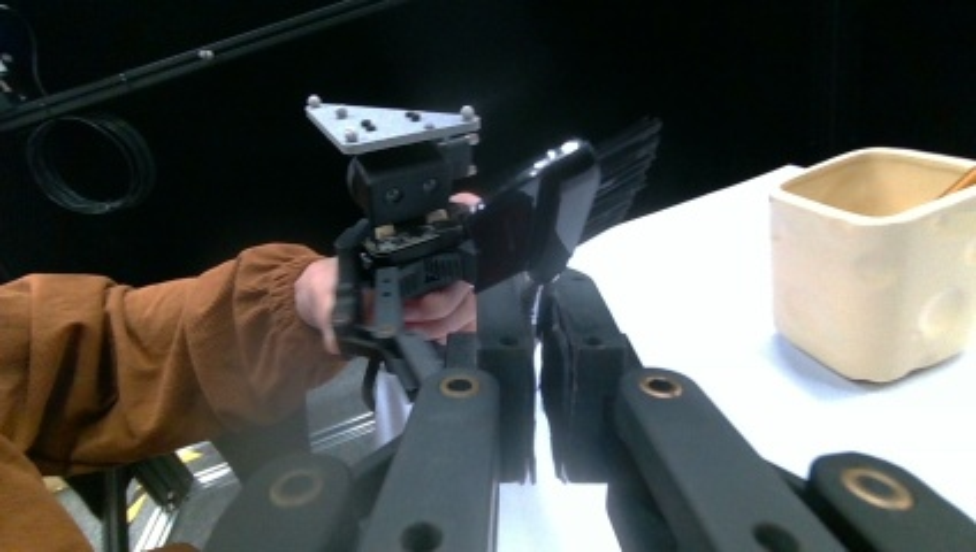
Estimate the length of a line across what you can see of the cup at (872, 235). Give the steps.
Actual span ~ 13.8 cm
Opposite edges: (872, 150), (872, 380)
Span in the image = 380 - 150 = 230 px
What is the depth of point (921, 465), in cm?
24.2
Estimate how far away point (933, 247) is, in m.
0.242
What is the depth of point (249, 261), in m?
0.337
